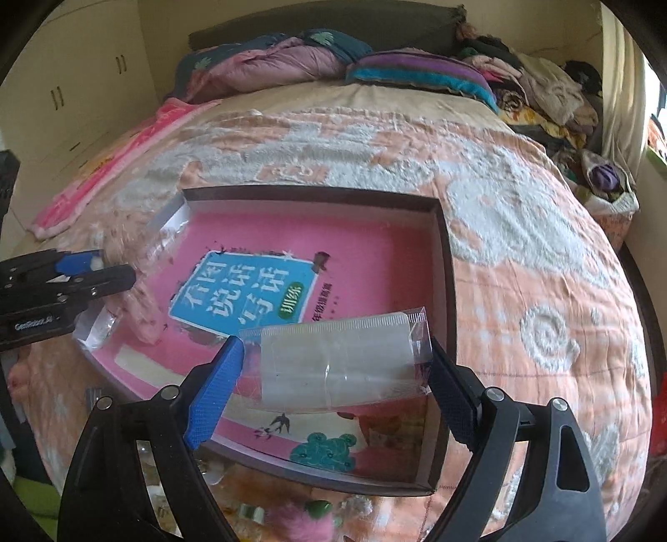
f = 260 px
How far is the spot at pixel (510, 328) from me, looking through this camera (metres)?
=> 0.166 metres.
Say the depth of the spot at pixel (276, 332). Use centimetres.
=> 11.7 centimetres.
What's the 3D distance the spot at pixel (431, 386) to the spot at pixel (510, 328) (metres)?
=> 0.130 metres.
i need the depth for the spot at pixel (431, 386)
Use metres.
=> 0.089 metres.
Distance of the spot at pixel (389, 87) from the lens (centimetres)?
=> 78.7 centimetres.
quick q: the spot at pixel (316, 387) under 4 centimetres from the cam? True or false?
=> False.
